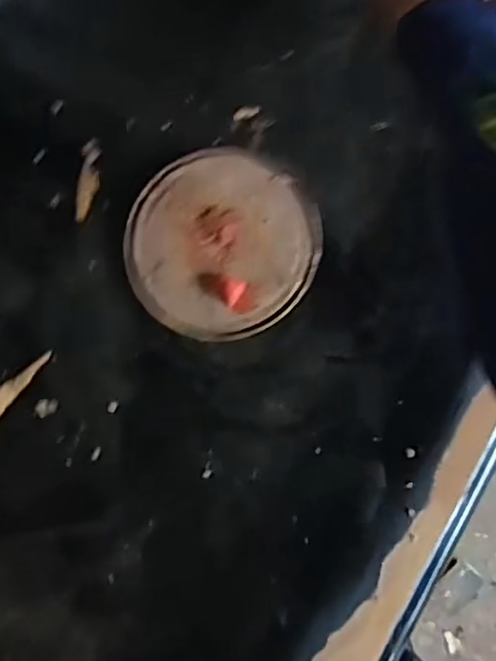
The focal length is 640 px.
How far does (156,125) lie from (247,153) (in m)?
0.083

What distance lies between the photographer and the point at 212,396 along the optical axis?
50.2 centimetres

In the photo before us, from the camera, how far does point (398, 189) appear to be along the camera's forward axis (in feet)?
1.667

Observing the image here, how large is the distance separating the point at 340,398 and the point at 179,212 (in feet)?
0.643

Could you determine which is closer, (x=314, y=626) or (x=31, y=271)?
(x=314, y=626)

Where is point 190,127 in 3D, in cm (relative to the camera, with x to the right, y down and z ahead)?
(-4.8, -17.0, 52.7)

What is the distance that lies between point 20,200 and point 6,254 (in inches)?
1.91

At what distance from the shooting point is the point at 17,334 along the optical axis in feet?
1.715

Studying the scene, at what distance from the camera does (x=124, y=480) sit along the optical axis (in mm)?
508

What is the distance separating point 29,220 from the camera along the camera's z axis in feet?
1.765

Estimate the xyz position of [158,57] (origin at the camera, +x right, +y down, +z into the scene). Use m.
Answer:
(-0.076, -0.232, 0.532)

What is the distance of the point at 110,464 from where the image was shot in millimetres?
510

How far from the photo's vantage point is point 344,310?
0.502 m

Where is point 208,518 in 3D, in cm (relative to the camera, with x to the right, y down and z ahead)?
(-3.1, 14.6, 49.8)

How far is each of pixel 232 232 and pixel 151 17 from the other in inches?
7.91

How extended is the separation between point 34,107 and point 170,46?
129 millimetres

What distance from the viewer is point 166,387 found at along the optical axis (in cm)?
50.7

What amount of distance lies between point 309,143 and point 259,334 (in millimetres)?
163

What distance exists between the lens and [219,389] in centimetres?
50.1
